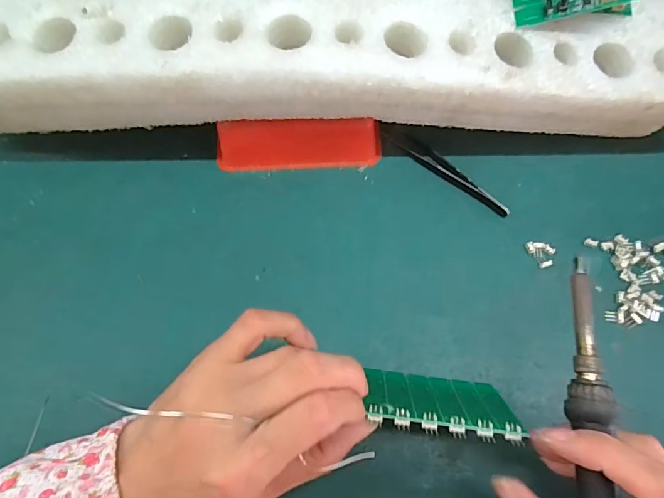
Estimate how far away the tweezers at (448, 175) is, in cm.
33.2
